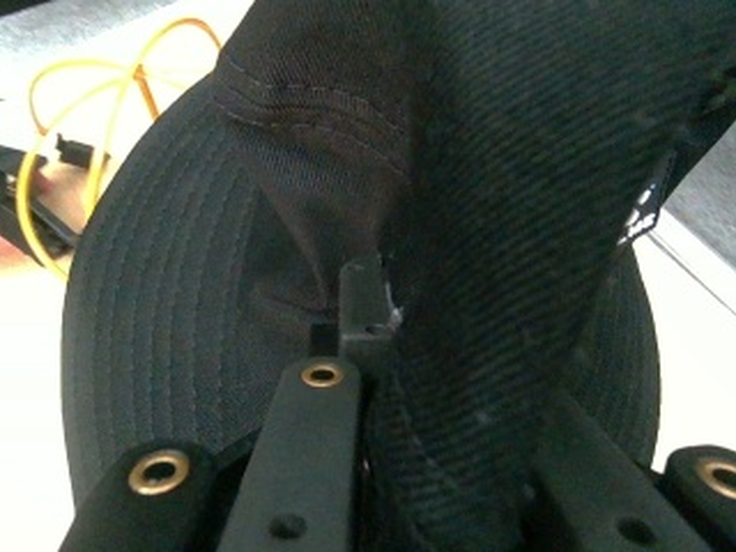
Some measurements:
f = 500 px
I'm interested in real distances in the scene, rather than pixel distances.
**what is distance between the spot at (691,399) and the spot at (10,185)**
My estimate is 58.7 centimetres.

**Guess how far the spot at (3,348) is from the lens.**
The spot at (3,348) sits about 39.8 centimetres away.

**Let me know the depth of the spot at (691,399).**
It's roughly 44.4 centimetres from the lens.

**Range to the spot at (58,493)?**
About 35.9 centimetres from the camera.

